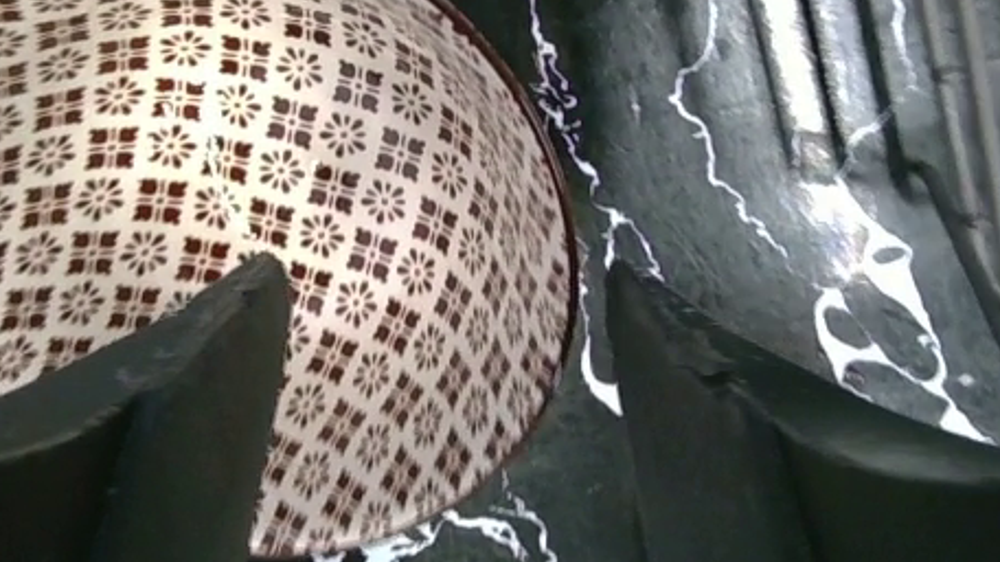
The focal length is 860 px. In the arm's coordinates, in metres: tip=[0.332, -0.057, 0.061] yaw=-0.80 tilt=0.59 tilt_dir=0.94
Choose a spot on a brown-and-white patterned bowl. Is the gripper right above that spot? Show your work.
Brown-and-white patterned bowl: pixel (167, 93)
Spot straight below the gripper: (465, 229)
Error right in the picture: about -0.063 m
Error up in the picture: about 0.024 m
Picture right, in the arm's axes = (cos(yaw), sin(yaw)) = (cos(-0.80), sin(-0.80)) = (0.697, -0.717)
Picture up, in the arm's axes = (-sin(yaw), cos(yaw)) = (0.717, 0.697)
Move = error right * picture right + error up * picture up = -0.063 * (0.697, -0.717) + 0.024 * (0.717, 0.697) = (-0.027, 0.062) m
Target = tip + move = (0.332, -0.057) + (-0.027, 0.062) = (0.305, 0.005) m
Distance to move = sqrt((-0.027)^2 + 0.062^2) = 0.068 m
Lined up (within 0.02 m)? 0.068 >= 0.02, so no
